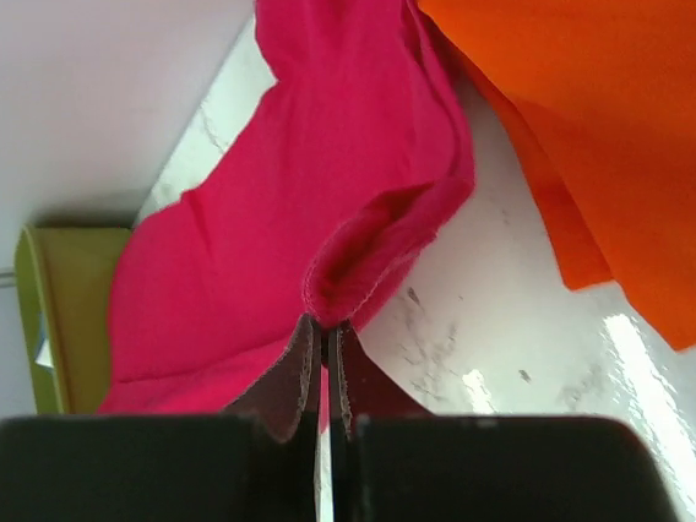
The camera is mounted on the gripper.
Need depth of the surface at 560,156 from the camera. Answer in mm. Its depth is about 196 millimeters.
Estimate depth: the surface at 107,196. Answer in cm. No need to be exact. 71 centimeters, roughly.
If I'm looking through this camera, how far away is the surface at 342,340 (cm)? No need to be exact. About 12 centimeters.
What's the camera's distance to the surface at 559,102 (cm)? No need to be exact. Depth: 19 centimeters.
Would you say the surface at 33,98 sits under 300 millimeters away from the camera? No
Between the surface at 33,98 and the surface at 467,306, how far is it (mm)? I'd say 474 millimeters.
